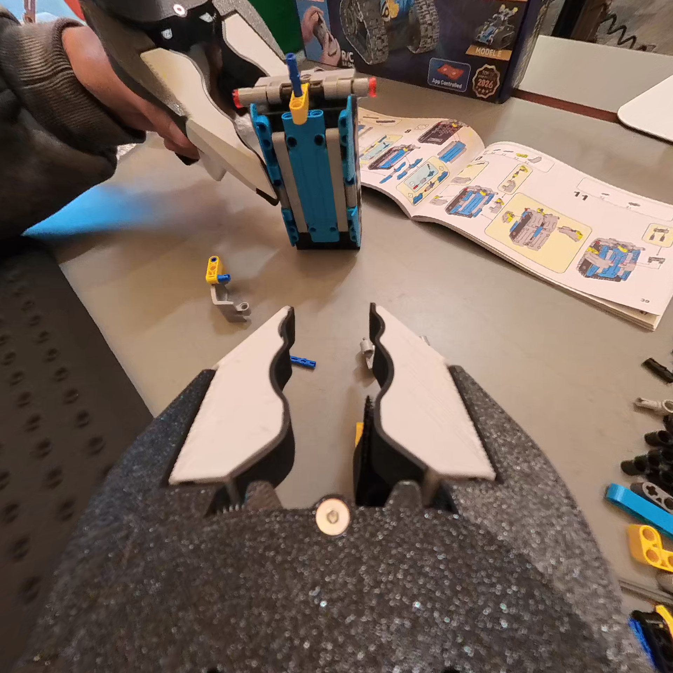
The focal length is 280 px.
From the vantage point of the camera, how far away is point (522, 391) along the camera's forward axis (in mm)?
174

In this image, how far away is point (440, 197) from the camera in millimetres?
253

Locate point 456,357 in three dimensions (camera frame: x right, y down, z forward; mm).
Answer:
(80, 14, 189)

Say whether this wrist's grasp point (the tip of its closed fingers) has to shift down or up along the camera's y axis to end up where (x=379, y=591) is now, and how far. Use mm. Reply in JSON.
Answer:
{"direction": "down", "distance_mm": 54}

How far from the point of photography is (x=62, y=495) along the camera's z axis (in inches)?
5.98

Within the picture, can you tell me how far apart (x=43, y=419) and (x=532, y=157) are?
42.9 centimetres

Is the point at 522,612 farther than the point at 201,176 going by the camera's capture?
No

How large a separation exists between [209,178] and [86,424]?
10.88 inches

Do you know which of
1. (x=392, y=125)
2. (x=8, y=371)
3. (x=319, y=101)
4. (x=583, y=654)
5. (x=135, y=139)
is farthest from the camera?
(x=392, y=125)

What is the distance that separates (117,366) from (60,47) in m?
0.230

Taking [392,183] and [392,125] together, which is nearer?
[392,183]

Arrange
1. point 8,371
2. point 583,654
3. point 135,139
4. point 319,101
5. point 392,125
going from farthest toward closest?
point 392,125, point 135,139, point 8,371, point 319,101, point 583,654

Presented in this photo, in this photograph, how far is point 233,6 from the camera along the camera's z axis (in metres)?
0.183

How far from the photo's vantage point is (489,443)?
6.9 centimetres

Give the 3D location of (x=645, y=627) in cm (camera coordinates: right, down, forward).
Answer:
(12.8, 12.1, 11.7)

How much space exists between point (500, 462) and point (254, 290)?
21.2 cm

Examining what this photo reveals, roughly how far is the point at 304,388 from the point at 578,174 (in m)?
0.302

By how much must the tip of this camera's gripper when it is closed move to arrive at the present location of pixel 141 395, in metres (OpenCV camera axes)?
(-0.136, 0.057, 0.047)

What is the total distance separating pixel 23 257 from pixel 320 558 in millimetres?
368

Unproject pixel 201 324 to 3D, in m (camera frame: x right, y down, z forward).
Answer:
(-0.107, -0.009, 0.223)

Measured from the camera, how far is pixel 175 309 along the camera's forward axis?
0.233 meters

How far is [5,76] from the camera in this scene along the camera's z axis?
0.653 ft

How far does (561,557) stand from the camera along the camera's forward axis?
5.0cm

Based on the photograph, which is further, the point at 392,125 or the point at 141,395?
the point at 392,125

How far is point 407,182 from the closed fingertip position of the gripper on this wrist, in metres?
0.177

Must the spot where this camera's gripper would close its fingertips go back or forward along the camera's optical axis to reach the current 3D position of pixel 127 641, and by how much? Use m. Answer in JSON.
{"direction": "back", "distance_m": 0.114}

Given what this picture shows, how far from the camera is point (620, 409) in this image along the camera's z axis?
0.533 ft
